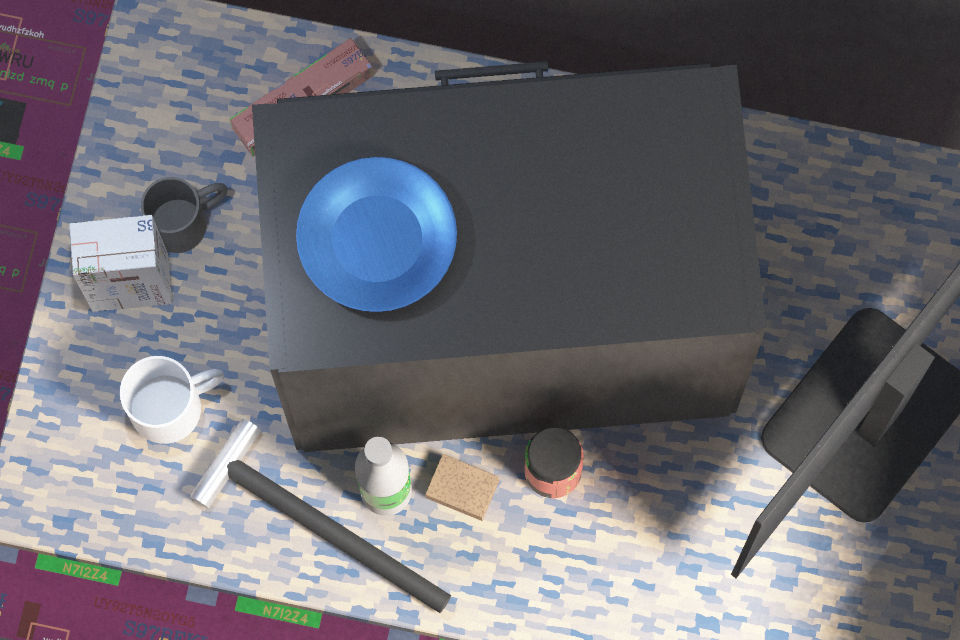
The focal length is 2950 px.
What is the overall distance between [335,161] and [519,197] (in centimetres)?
19.9

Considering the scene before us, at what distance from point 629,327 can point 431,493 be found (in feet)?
1.480

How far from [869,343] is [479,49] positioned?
86.3 cm

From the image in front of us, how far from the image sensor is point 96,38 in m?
4.576

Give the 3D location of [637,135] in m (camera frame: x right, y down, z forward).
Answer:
(0.167, -0.196, 3.133)

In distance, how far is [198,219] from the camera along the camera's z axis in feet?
11.368

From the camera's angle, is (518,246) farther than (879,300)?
No

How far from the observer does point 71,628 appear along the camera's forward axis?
4.348 m

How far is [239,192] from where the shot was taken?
3.545m

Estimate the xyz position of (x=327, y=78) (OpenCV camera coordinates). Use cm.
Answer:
(-18.3, -29.0, 354.1)

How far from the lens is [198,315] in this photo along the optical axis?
11.507 ft

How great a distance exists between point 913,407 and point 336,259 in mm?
773

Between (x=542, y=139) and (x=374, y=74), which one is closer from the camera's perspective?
(x=542, y=139)

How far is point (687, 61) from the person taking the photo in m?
3.959

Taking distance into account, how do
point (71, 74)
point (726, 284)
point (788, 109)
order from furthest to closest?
point (71, 74) → point (788, 109) → point (726, 284)

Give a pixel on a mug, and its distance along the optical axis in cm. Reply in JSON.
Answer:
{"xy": [179, 211], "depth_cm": 353.5}

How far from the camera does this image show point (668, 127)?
10.284ft

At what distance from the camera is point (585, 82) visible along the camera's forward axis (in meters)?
3.148
